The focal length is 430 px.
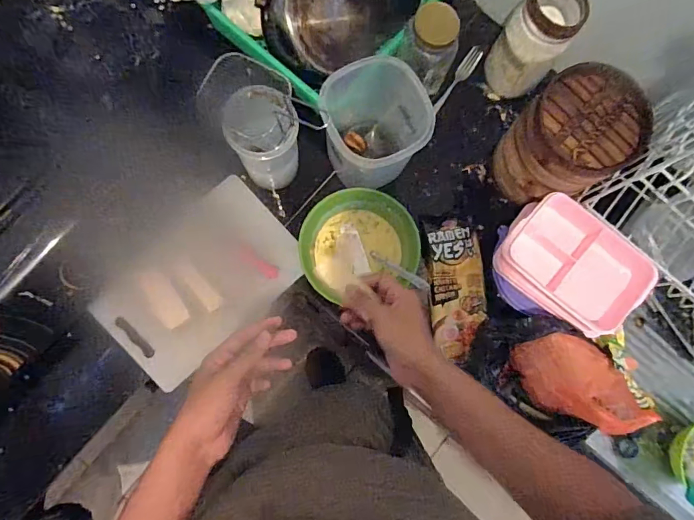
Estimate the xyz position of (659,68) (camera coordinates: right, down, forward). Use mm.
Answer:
(472, -286, 642)

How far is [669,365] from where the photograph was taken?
68.9 centimetres

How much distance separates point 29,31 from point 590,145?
869mm

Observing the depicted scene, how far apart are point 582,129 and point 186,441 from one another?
601mm

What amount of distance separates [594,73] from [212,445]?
0.646 meters

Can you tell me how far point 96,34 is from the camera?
740 mm

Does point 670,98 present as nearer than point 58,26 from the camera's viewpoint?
Yes

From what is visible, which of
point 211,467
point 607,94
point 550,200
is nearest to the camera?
point 211,467

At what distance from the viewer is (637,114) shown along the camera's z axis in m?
0.560

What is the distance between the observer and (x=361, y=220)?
0.660 m

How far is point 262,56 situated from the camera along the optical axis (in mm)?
661

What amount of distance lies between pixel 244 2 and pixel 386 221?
1.301 feet

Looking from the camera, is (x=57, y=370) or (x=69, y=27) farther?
(x=69, y=27)

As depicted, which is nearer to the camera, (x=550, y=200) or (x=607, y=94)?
(x=607, y=94)

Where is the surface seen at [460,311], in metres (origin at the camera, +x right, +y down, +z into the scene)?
(0.178, 0.082, 0.654)

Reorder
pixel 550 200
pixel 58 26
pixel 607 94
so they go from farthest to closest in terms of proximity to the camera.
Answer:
pixel 58 26
pixel 550 200
pixel 607 94

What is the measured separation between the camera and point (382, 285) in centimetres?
66.4

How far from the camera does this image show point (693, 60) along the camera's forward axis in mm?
595

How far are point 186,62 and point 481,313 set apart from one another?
63.1 cm

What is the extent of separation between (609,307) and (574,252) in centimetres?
9.8

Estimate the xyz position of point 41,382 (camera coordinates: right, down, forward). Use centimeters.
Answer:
(-43.2, 17.7, 63.1)

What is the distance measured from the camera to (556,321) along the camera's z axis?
2.075ft

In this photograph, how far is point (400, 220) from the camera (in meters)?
0.650
